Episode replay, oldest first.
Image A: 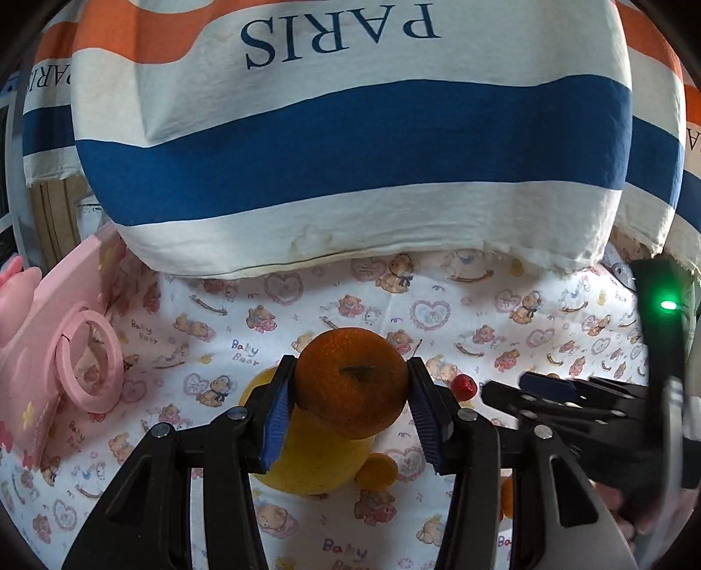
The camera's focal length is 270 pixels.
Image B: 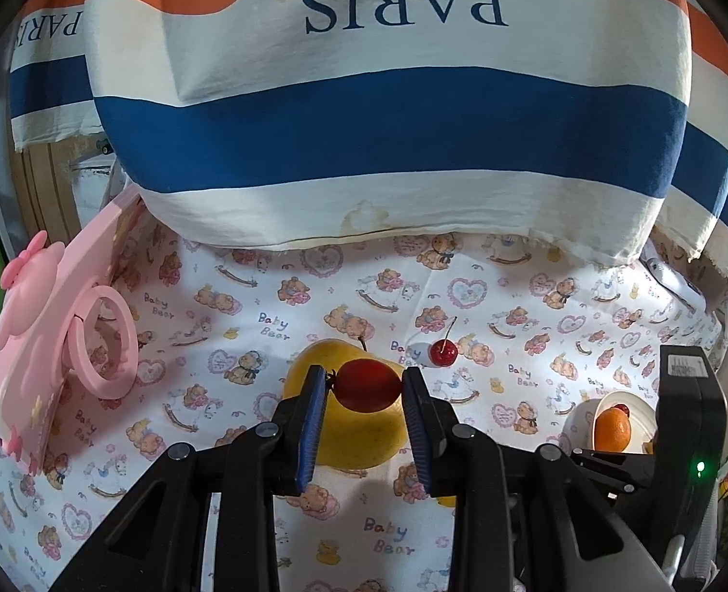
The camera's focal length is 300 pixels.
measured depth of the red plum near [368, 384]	4.5 inches
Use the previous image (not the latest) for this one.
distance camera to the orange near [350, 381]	3.7 inches
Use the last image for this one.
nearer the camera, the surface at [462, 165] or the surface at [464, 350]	The surface at [462, 165]
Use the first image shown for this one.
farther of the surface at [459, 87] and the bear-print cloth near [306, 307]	The bear-print cloth near [306, 307]
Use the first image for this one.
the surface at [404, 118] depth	4.9 inches
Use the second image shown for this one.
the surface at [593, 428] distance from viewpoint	7.9 inches
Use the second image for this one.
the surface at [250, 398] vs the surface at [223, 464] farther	The surface at [250, 398]
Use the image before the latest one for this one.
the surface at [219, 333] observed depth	9.9 inches
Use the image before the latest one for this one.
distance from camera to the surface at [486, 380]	10.1 inches
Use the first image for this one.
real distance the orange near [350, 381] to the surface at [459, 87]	6.4 inches
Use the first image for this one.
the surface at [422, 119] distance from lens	4.8 inches
